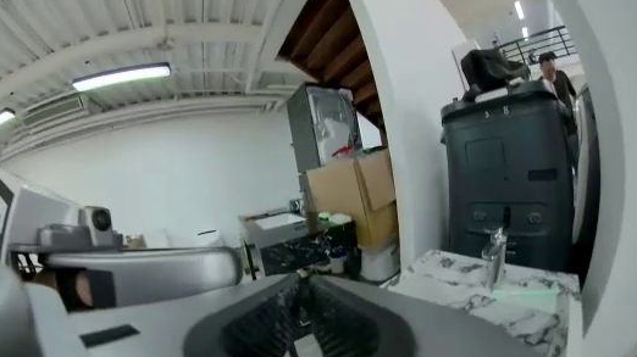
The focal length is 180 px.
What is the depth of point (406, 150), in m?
0.816
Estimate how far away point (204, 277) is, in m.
0.080
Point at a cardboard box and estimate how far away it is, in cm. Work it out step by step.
Position in the image: (358, 188)
Edge pixels: (346, 159), (367, 246)
Apparent span = √((367 - 346)² + (246 - 159)²) = 89 px
True span ≈ 45.9 cm
Distance from the camera = focal length × true span / apparent span = 180 × 45.9 / 89 = 92.8 cm
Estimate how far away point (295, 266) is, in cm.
76.3
